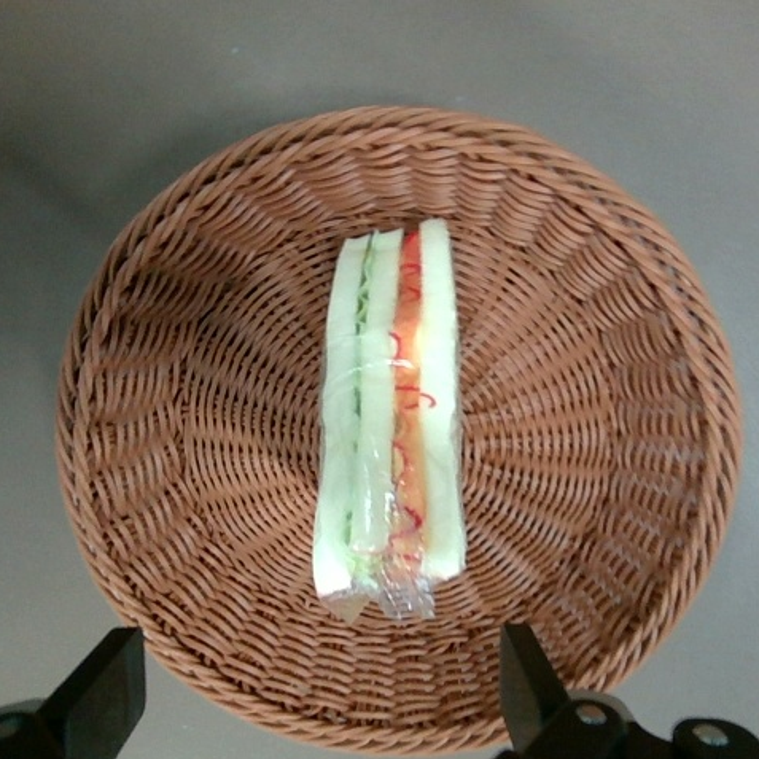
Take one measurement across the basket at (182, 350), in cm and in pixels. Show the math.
Actual size ≈ 28.8 cm
Opposite edges: (58, 430), (739, 430)
Size in pixels = 739 − 58 = 681 px
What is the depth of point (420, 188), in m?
0.262
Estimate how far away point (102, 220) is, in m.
0.297
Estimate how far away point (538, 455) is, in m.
0.299
